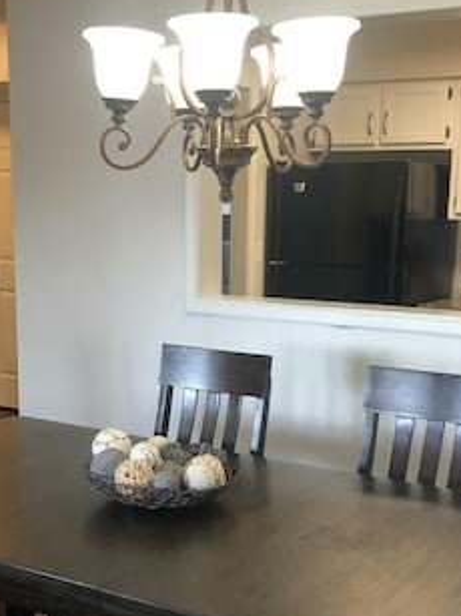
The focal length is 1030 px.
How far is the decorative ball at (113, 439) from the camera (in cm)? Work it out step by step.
Edge pixels: (91, 445), (131, 442)
Physical size ≈ 9.8 cm
Apparent size = √((131 - 91)² + (445 - 442)²) = 40 px
Depth = focal length × physical size / apparent size = 1030 × 9.8 / 40 = 252.3 cm
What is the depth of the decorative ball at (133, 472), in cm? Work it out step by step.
Edge pixels: (113, 473), (153, 473)
Physical size ≈ 9.0 cm
Apparent size = 153 - 113 = 40 px
Depth = focal length × physical size / apparent size = 1030 × 9.0 / 40 = 231.8 cm
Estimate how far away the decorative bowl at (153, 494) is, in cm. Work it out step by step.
Edge pixels: (95, 488), (238, 459)
Physical size ≈ 32.4 cm
Apparent size = √((238 - 95)² + (488 - 459)²) = 146 px
Depth = focal length × physical size / apparent size = 1030 × 32.4 / 146 = 228.6 cm
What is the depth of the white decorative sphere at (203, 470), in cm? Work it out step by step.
Edge pixels: (183, 473), (227, 473)
Physical size ≈ 9.9 cm
Apparent size = 227 - 183 = 44 px
Depth = focal length × physical size / apparent size = 1030 × 9.9 / 44 = 231.8 cm
